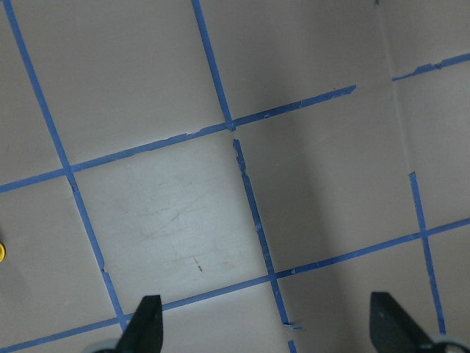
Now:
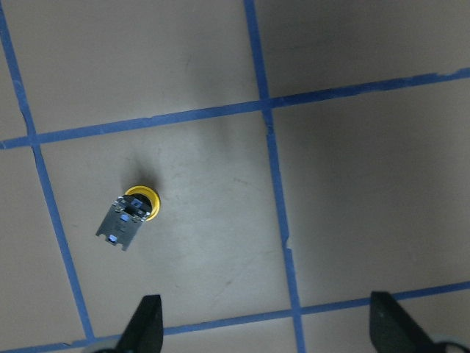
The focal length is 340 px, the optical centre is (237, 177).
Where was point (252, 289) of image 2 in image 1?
[89, 305]
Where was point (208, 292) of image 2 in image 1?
[56, 311]
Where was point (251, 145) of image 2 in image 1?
[65, 200]
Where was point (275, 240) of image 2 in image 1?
[98, 267]
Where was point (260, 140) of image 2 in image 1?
[71, 195]
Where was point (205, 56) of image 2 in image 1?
[20, 143]
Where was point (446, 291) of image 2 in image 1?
[237, 290]
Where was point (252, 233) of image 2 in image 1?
[80, 263]
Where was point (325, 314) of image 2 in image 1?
hidden
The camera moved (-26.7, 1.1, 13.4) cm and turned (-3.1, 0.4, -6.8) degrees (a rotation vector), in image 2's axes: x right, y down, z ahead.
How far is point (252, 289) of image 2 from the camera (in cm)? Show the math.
Match in image 1: (89, 305)
Lens distortion: small
With the camera's turn undone = (89, 305) rotated by (3.1, -0.4, 6.8) degrees = (76, 267)
Disparity in x = 76 − 252 = -176 px
Pixels from centre = 76 − 237 = -161 px
Depth = (focal length × move right − pixels from centre × move ahead) ÷ disparity = (340 × (-26.7) − (-161) × 13.4) ÷ (-176) = (-9078 − (-2157.4)) ÷ (-176) = -6920.6 ÷ (-176) = 39.3 cm
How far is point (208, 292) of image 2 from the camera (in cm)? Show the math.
Match in image 1: (56, 311)
Lens distortion: small
With the camera's turn undone = (56, 311) rotated by (3.1, -0.4, 6.8) degrees = (43, 269)
Disparity in x = 43 − 208 = -165 px
Pixels from centre = 43 − 237 = -194 px
Depth = (focal length × move right − pixels from centre × move ahead) ÷ disparity = (340 × (-26.7) − (-194) × 13.4) ÷ (-165) = (-9078 − (-2599.6)) ÷ (-165) = -6478.4 ÷ (-165) = 39.3 cm
